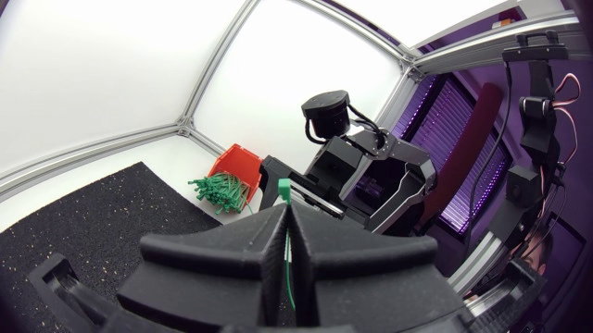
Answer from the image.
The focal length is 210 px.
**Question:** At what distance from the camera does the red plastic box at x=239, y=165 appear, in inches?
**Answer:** 30.5 in

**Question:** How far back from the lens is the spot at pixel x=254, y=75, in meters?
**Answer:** 0.808 m

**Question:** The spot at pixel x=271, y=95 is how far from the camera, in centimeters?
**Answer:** 82.0 cm

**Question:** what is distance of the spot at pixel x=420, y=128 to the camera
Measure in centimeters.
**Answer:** 226.9 cm

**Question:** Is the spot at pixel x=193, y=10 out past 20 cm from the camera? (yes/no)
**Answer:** Yes

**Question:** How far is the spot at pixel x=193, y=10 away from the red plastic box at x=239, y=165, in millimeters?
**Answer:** 578 mm

